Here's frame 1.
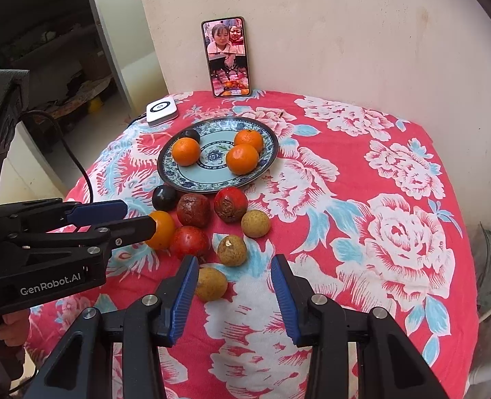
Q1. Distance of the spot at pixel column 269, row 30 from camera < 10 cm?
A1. no

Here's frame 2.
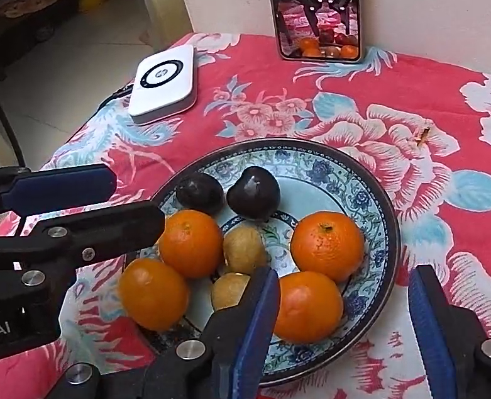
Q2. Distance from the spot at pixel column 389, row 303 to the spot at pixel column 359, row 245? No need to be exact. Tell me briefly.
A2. They're about 3 cm apart.

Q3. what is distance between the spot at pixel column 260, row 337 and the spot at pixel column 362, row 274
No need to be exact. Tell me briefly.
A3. I'd say 10 cm.

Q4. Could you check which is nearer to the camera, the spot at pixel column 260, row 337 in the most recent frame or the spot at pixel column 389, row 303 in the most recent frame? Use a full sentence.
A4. The spot at pixel column 260, row 337 in the most recent frame is closer to the camera.

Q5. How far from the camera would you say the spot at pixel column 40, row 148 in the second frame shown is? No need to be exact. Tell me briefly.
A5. I'd say 144 cm.

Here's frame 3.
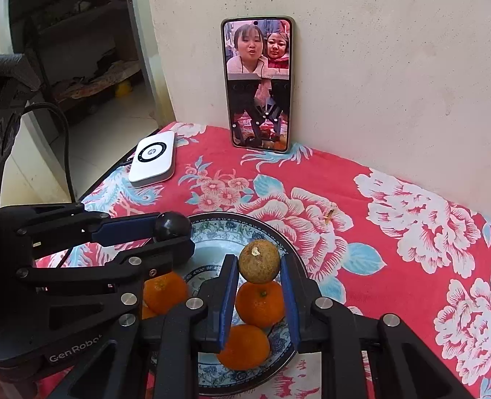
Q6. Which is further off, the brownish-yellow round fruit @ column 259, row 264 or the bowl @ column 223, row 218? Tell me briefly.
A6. The bowl is the farther one.

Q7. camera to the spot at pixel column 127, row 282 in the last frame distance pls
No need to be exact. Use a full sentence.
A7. The spot at pixel column 127, row 282 in the last frame sits about 9 cm away.

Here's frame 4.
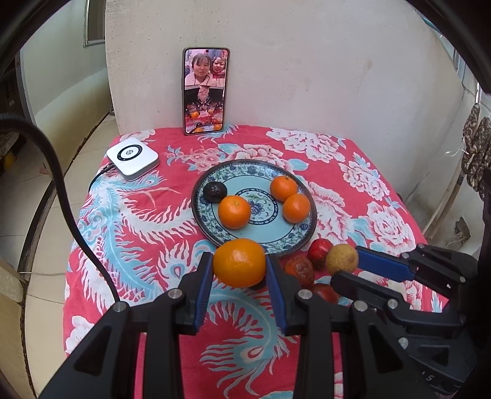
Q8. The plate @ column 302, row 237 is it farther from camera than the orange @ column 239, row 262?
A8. yes

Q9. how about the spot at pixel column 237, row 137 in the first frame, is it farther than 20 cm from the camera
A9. yes

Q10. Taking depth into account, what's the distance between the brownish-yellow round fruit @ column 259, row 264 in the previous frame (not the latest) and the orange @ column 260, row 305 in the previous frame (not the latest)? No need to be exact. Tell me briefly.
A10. Looks like 4 cm.

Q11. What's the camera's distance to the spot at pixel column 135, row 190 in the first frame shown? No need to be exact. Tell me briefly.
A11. It's roughly 24 cm from the lens.

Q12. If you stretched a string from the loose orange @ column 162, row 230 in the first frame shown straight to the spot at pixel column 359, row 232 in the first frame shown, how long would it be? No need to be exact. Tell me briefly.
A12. Roughly 18 cm.

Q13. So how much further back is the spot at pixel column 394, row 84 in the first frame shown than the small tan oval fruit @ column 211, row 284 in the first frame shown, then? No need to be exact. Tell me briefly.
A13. 12 cm, approximately.

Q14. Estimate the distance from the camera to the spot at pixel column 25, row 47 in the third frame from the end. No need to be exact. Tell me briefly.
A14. 236 cm or so.

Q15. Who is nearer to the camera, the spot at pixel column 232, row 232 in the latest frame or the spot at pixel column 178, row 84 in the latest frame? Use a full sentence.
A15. The spot at pixel column 232, row 232 in the latest frame is in front.

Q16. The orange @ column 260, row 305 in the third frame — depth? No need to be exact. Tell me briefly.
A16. That's 13 cm.

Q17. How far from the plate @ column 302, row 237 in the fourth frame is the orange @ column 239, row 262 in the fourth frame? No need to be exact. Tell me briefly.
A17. Close to 11 cm.

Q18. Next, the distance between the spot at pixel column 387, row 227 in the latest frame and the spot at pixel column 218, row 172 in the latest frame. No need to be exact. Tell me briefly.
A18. 28 cm

